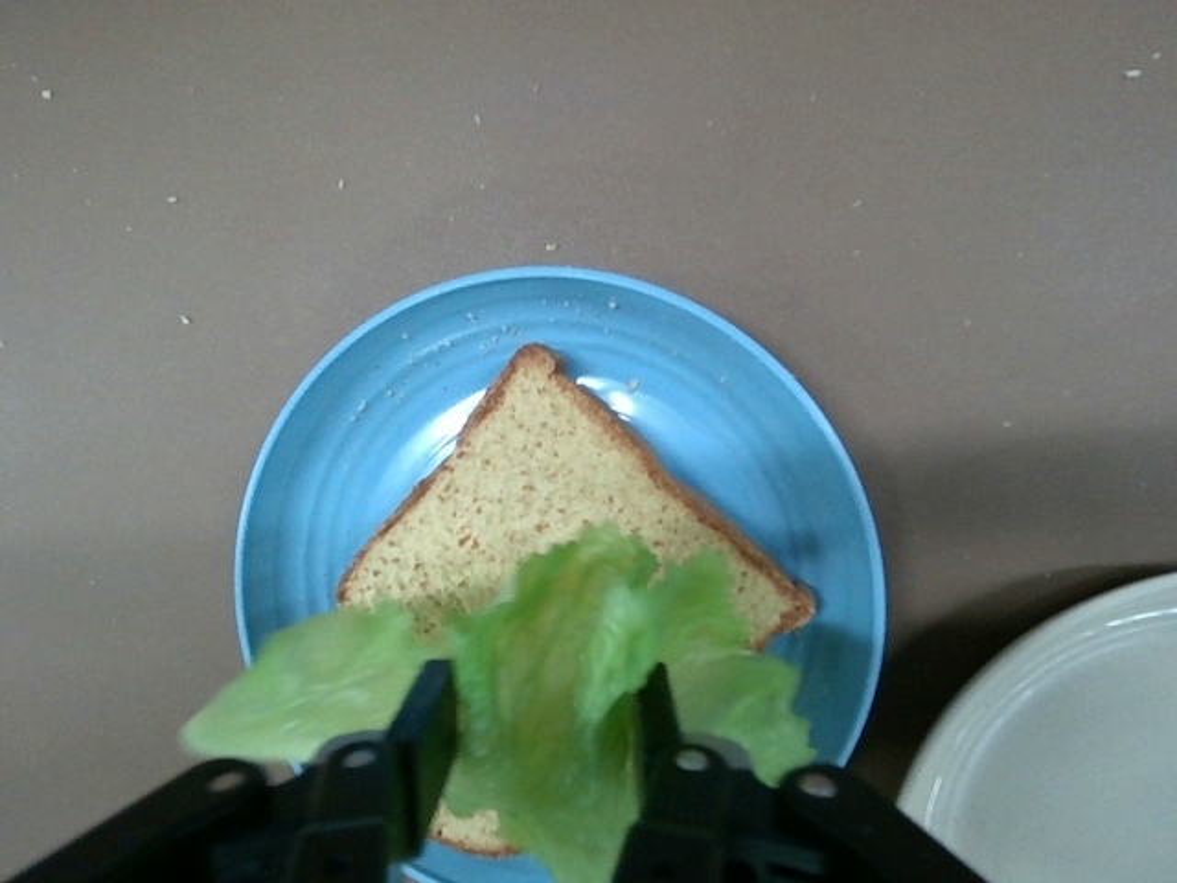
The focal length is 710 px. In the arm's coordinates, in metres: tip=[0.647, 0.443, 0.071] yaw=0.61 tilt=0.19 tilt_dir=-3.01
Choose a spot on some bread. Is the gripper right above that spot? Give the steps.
Bread: pixel (541, 468)
Where the gripper would land: (546, 703)
Gap right in the image: about -0.011 m
Gap up in the image: about 0.052 m
Image right, in the arm's axes = (cos(yaw), sin(yaw)) = (cos(0.61), sin(0.61)) = (0.820, 0.573)
Image up, in the arm's axes = (-sin(yaw), cos(yaw)) = (-0.573, 0.820)
Move = gap right * image right + gap up * image up = -0.011 * (0.820, 0.573) + 0.052 * (-0.573, 0.820) = (-0.039, 0.036) m
Goal = tip + move = (0.647, 0.443) + (-0.039, 0.036) = (0.608, 0.479) m
Length of the move = sqrt((-0.039)^2 + 0.036^2) = 0.053 m
Lined up (within 0.02 m)? 0.053 >= 0.02, so no
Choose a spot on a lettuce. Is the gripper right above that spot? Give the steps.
Lettuce: pixel (554, 661)
Where the gripper would land: (546, 703)
Gap right in the image: about 0.007 m
Gap up in the image: about 0.017 m
Image right, in the arm's axes = (cos(yaw), sin(yaw)) = (cos(0.61), sin(0.61)) = (0.820, 0.573)
Image up, in the arm's axes = (-sin(yaw), cos(yaw)) = (-0.573, 0.820)
Move = gap right * image right + gap up * image up = 0.007 * (0.820, 0.573) + 0.017 * (-0.573, 0.820) = (-0.004, 0.018) m
Goal = tip + move = (0.647, 0.443) + (-0.004, 0.018) = (0.643, 0.461) m
Length of the move = sqrt((-0.004)^2 + 0.018^2) = 0.018 m
Lined up (within 0.02 m)? 0.018 < 0.02, so yes
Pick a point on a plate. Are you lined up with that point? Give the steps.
Plate: pixel (374, 418)
Where the gripper would land: (546, 703)
Gap right in the image: about -0.072 m
Gap up in the image: about 0.068 m
Image right, in the arm's axes = (cos(yaw), sin(yaw)) = (cos(0.61), sin(0.61)) = (0.820, 0.573)
Image up, in the arm's axes = (-sin(yaw), cos(yaw)) = (-0.573, 0.820)
Move = gap right * image right + gap up * image up = -0.072 * (0.820, 0.573) + 0.068 * (-0.573, 0.820) = (-0.098, 0.015) m
Goal = tip + move = (0.647, 0.443) + (-0.098, 0.015) = (0.549, 0.458) m
Length of the move = sqrt((-0.098)^2 + 0.015^2) = 0.099 m
Lined up (within 0.02 m)? 0.099 >= 0.02, so no
